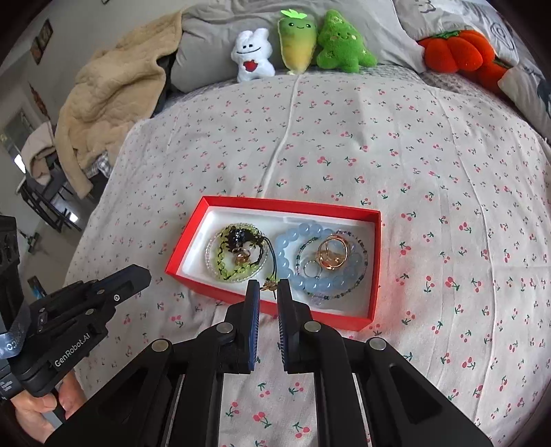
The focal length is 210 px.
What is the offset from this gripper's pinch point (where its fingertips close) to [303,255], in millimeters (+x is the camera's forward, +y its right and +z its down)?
(53, 28, -16)

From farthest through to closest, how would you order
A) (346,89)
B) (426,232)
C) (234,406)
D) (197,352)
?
(346,89)
(426,232)
(234,406)
(197,352)

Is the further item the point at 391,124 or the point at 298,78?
the point at 298,78

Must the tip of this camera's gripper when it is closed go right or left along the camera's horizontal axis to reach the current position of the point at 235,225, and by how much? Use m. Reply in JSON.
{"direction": "left", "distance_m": 0.035}

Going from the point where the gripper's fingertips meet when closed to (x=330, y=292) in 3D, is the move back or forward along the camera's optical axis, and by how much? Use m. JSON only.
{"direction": "forward", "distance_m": 0.025}

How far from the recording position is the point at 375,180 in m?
0.230

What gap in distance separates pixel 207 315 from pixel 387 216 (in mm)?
224

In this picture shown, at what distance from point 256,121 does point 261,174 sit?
14.8cm

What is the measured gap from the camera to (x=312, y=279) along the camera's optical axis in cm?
16.2

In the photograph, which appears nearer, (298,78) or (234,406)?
(234,406)

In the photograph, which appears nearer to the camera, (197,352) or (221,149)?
(197,352)

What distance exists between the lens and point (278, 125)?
0.344m

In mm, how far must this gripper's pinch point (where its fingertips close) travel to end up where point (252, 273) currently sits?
54

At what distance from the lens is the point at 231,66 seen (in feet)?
1.788

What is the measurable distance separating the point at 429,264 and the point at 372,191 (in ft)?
0.358

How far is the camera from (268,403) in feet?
0.470

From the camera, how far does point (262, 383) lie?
6.17 inches

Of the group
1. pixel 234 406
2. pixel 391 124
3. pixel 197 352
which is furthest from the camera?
pixel 391 124

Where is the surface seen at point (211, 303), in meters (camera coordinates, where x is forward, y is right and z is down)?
(0.209, -0.061, 0.076)

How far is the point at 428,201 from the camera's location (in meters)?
0.199

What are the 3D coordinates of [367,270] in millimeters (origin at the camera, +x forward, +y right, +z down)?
(152, 76, 30)

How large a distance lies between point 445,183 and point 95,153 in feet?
3.912

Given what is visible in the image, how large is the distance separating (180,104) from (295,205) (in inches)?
20.04

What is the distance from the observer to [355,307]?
0.462 feet

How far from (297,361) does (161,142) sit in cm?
57.2

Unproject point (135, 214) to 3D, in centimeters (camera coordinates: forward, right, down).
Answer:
(33.7, -25.1, -3.4)

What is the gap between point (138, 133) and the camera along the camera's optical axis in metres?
0.562
